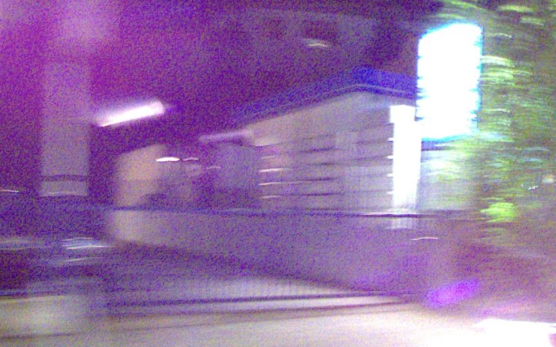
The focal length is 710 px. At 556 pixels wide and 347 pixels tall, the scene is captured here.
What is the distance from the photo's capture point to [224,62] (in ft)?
104

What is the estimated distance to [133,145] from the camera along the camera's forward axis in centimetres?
2707

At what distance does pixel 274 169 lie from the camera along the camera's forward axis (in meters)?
17.0

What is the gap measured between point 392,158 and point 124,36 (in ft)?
89.0

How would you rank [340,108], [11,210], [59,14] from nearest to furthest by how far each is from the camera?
1. [59,14]
2. [11,210]
3. [340,108]

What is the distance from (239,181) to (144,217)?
6.10 metres

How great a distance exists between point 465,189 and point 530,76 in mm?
2037

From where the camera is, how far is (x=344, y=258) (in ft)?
42.7

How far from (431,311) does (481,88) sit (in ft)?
10.6

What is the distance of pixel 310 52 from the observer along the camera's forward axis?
1521 inches

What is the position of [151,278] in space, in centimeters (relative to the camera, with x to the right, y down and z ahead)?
(-212, 172, 1212)

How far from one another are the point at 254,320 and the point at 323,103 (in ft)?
48.9

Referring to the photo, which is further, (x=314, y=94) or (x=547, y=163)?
(x=314, y=94)

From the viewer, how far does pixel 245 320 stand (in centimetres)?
847

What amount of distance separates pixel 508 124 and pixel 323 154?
6.99 m

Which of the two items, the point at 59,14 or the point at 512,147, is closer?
the point at 59,14

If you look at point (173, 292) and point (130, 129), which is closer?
point (173, 292)

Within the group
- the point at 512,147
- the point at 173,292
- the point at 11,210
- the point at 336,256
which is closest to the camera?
the point at 173,292

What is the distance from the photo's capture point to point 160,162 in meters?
24.5

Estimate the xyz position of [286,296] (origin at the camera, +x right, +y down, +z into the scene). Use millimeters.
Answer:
(123, 1657, 9865)

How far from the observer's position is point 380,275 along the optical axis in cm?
1203

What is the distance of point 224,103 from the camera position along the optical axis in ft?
114

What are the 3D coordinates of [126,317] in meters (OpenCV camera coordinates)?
(-1.78, 1.65, 8.47)
